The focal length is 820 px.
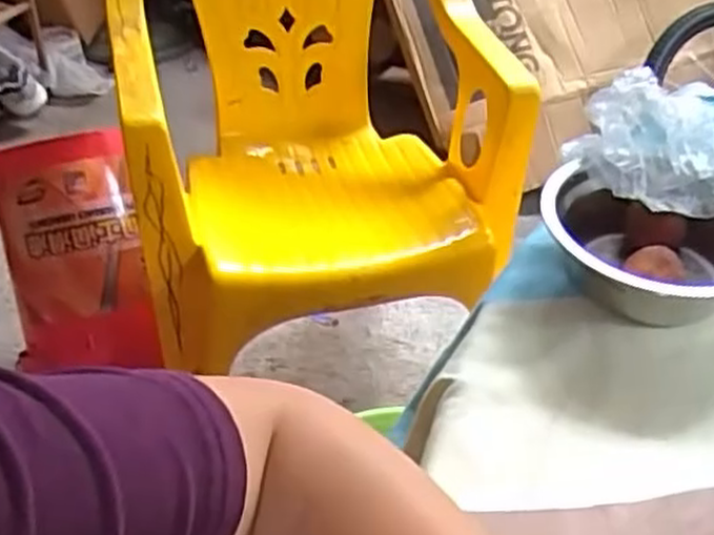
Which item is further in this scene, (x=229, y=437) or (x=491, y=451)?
(x=491, y=451)

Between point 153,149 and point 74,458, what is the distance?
0.838 metres

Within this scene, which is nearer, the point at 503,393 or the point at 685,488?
the point at 685,488

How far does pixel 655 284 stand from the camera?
1.368 feet

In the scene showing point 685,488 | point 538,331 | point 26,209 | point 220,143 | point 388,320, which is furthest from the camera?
point 388,320

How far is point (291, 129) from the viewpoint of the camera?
4.863 feet

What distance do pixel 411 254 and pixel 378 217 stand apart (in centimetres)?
12.1

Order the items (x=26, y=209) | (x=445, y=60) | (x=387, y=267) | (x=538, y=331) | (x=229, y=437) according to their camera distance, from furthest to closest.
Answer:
(x=445, y=60), (x=26, y=209), (x=387, y=267), (x=538, y=331), (x=229, y=437)

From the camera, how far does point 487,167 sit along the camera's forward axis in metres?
1.257

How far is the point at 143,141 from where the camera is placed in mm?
1057

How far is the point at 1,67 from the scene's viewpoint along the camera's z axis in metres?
2.252

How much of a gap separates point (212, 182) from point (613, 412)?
103.4cm

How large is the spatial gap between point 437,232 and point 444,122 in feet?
3.131

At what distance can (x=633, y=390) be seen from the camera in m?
0.419

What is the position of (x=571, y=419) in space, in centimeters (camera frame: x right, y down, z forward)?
(10.8, 7.7, 40.4)

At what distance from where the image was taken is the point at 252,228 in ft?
4.258

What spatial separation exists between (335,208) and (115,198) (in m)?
0.337

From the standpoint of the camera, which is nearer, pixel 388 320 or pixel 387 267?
pixel 387 267

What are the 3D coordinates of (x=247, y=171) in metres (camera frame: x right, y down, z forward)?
(-0.179, -0.157, 1.381)

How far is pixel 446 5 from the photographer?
4.345 feet

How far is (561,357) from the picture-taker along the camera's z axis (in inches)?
17.20

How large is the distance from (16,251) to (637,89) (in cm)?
107.8

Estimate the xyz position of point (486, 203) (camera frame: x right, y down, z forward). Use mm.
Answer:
(196, -96, 1235)
